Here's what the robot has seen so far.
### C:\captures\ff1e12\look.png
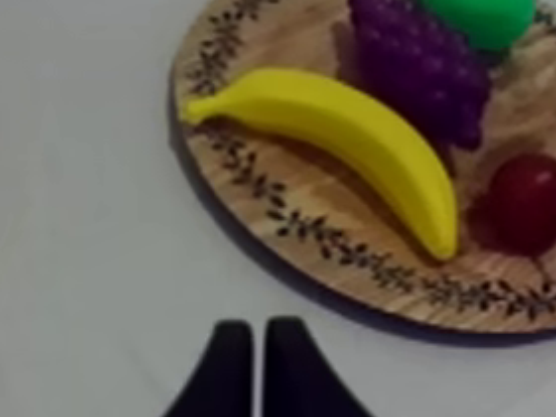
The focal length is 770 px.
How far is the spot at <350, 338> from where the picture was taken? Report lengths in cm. 37.2 cm
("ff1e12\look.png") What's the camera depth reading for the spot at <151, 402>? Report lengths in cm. 34.0 cm
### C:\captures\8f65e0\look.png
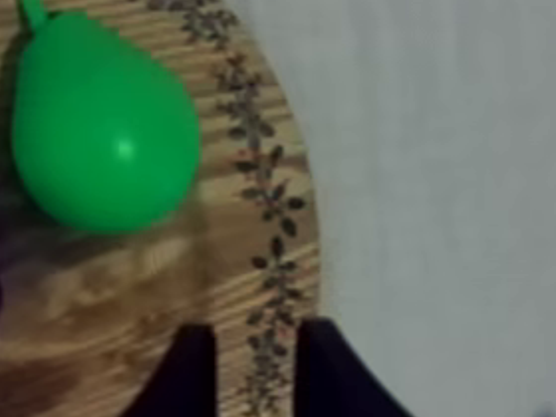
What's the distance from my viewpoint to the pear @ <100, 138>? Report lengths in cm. 26.4 cm
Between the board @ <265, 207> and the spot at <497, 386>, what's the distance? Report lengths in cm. 18.8 cm
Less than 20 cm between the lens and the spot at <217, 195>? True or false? false
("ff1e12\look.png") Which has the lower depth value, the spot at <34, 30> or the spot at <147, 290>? the spot at <147, 290>
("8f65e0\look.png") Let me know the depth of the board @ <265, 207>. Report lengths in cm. 35.0 cm
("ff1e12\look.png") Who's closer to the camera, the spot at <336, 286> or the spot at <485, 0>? the spot at <336, 286>
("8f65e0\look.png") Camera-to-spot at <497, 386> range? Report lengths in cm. 43.0 cm
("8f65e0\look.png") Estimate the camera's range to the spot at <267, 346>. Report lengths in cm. 35.6 cm
